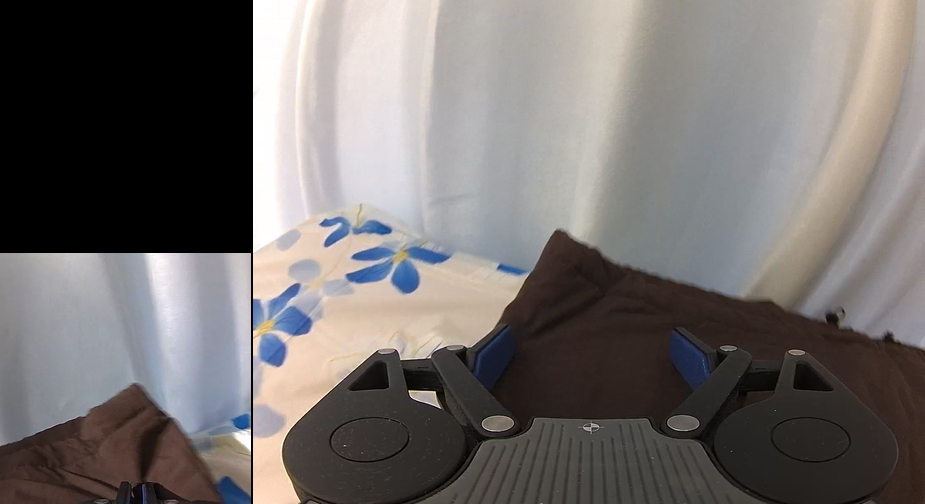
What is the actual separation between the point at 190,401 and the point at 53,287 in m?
0.189

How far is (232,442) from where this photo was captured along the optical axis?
0.202 metres

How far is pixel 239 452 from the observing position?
0.190 meters

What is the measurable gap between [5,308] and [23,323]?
0.024 metres

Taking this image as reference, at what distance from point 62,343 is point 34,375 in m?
0.045

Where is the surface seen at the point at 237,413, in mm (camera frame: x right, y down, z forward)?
(140, 41, 321)

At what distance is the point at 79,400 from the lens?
293 mm

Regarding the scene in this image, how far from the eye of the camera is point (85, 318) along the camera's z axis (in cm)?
25.7

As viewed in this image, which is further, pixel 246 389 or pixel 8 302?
pixel 246 389

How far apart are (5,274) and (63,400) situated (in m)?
0.146

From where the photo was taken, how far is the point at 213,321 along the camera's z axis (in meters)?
0.263

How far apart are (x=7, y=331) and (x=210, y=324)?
200 mm

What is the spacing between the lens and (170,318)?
258 millimetres

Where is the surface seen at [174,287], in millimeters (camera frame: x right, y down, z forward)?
(45, -87, 245)

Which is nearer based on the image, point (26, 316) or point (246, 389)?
point (26, 316)

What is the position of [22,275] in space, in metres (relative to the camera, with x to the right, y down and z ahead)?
(-0.096, -0.100, 0.232)

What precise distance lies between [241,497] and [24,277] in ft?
0.835

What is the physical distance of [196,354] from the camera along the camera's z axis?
27.5cm

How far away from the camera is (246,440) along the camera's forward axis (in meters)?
0.196

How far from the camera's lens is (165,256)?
233mm

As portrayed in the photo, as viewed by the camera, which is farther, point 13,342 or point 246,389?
point 246,389
